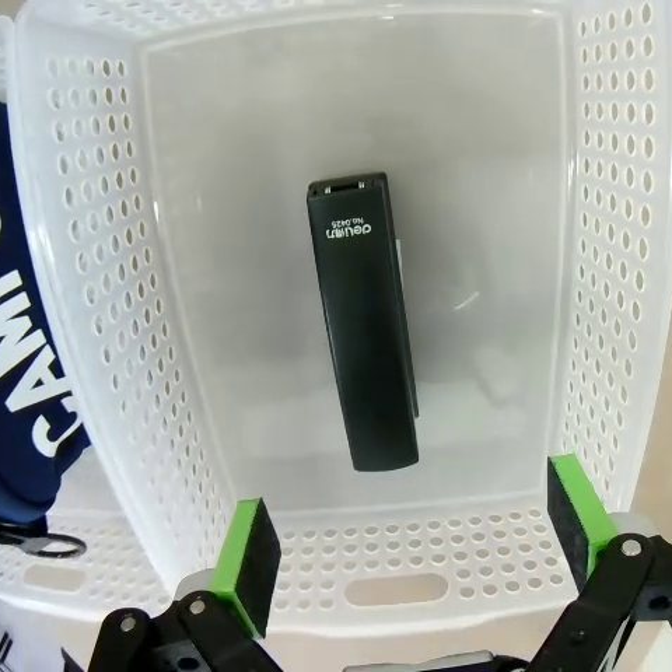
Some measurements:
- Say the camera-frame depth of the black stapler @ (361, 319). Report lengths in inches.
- Estimated at 7 in.
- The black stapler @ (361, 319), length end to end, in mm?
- Around 116 mm long.
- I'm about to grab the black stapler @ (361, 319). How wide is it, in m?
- About 0.03 m across.
